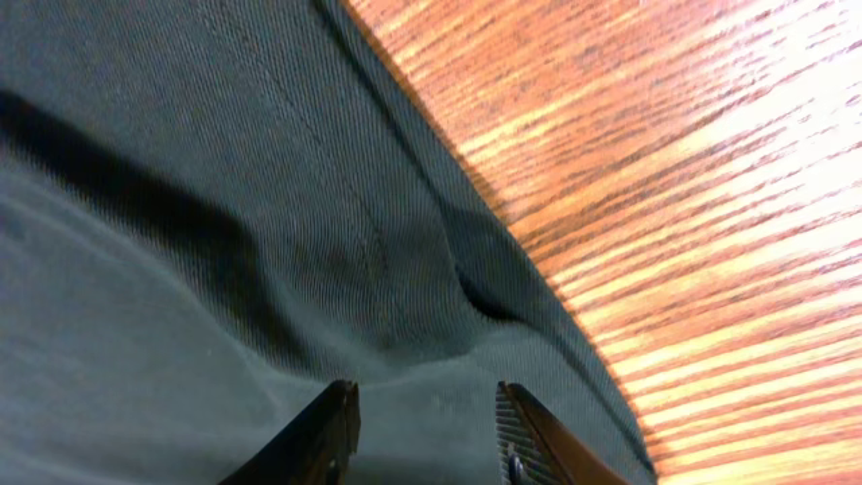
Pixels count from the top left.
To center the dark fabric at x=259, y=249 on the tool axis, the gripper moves 0.042 meters to the left and 0.024 meters up.
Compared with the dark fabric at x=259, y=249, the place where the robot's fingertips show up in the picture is lower.
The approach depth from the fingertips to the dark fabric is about 0.027 meters.
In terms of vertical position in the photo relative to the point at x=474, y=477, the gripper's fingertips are further up.
